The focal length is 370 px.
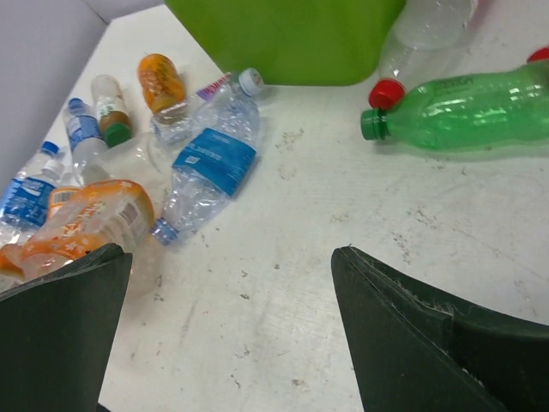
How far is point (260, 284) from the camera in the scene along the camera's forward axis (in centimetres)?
37.9

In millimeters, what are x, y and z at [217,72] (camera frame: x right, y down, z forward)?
(-90, -208, 574)

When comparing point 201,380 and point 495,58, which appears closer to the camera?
point 201,380

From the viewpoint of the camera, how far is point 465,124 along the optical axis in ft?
1.066

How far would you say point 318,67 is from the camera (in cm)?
43.7

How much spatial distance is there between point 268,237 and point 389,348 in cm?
30.3

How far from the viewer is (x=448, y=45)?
0.405m

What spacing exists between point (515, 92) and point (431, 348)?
0.969 ft

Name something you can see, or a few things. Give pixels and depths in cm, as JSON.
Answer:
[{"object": "green bottle", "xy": [476, 107], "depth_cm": 31.7}]

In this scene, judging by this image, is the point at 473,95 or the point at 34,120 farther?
the point at 34,120

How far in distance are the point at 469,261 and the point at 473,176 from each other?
0.078m

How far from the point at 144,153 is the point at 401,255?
1.157 feet

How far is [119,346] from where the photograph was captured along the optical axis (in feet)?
1.367

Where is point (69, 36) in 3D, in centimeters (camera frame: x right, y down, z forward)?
(-47.4, -39.3, 81.2)

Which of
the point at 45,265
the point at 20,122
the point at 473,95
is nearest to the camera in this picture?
the point at 473,95

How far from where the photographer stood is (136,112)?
62.6cm

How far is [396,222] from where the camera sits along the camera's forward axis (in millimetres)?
350

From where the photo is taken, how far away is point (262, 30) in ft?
1.358
